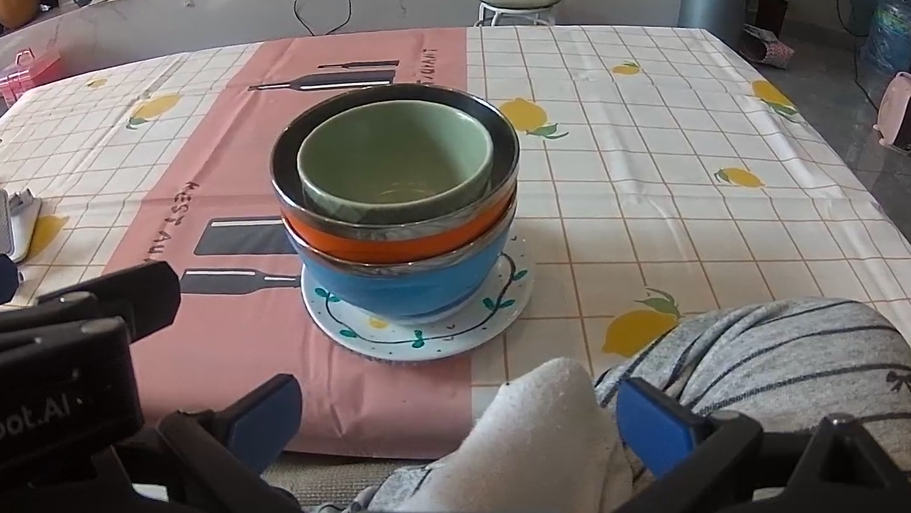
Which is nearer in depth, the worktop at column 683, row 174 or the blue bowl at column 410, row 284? blue bowl
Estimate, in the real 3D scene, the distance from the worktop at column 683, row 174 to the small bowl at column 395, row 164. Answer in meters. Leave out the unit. 0.280
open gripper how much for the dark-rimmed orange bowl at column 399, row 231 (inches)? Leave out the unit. 4.6
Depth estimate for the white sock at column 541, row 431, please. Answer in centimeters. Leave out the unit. 16.1
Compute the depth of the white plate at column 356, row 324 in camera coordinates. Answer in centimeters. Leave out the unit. 29.7
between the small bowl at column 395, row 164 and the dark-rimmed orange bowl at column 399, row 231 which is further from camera small bowl
